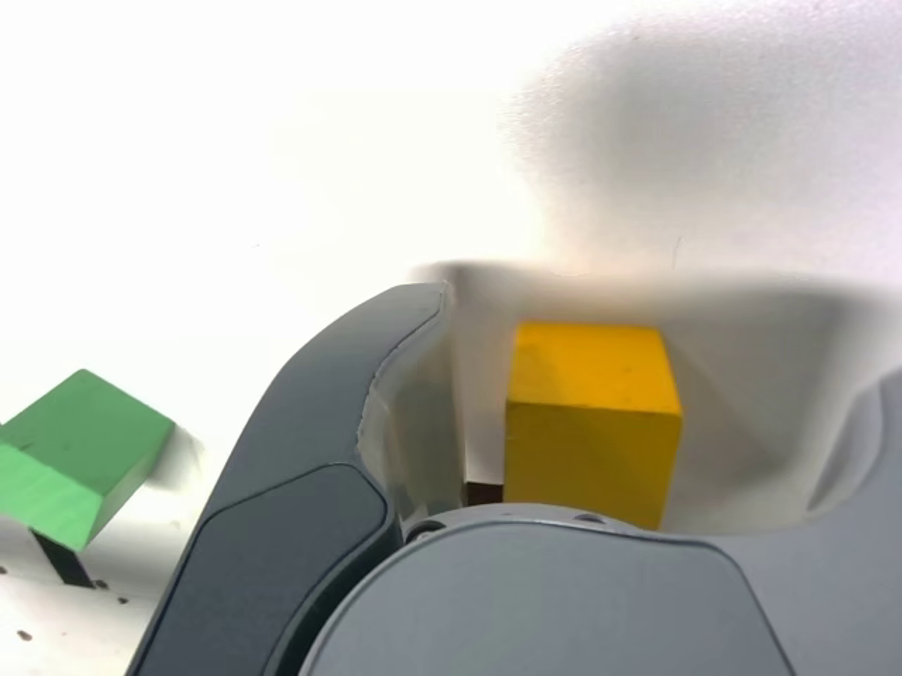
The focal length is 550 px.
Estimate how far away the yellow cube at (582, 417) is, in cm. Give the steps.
True span ≈ 4.0 cm
Opposite edges: (506, 407), (680, 432)
Apparent span = √((680 − 506)² + (432 − 407)²) = 176 px
Depth = focal length × true span / apparent span = 550 × 4.0 / 176 = 12.5 cm
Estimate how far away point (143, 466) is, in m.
0.207
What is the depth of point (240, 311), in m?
0.181
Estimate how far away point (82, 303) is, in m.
0.192
